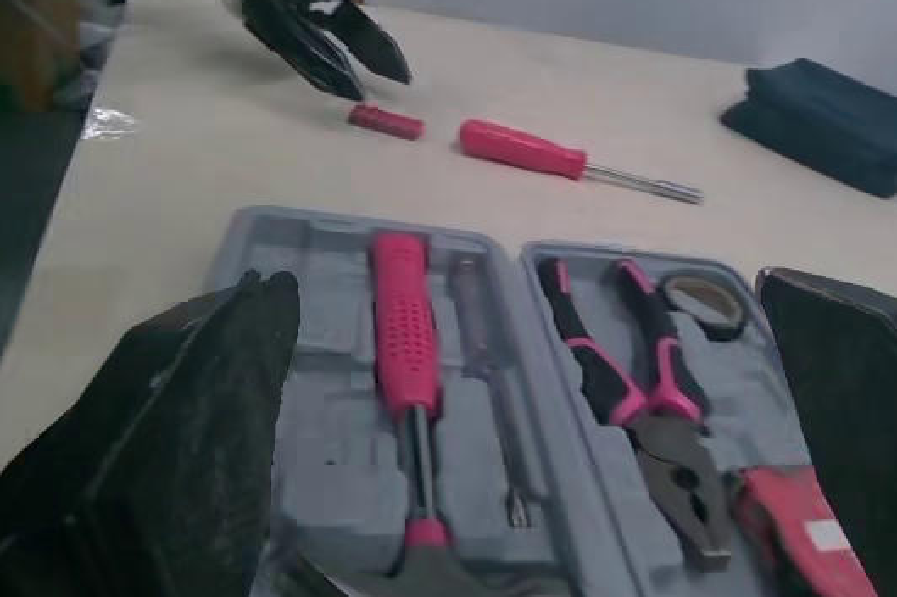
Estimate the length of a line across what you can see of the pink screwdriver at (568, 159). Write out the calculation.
Physical span ≈ 17.4 cm
Endpoints: (460, 134), (699, 190)
Span in pixels = √((699 − 460)² + (190 − 134)²) = 245 px
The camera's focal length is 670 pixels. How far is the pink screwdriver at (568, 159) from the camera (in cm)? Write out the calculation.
Distance = focal length × physical span ÷ span in pixels = 670 × 17.4 ÷ 245 = 47.6 cm
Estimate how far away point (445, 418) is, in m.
0.227
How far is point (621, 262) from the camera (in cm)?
32.3
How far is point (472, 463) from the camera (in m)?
0.213
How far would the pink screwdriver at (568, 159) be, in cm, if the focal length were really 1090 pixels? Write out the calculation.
Distance = focal length × physical span ÷ span in pixels = 1090 × 17.4 ÷ 245 = 77.4 cm
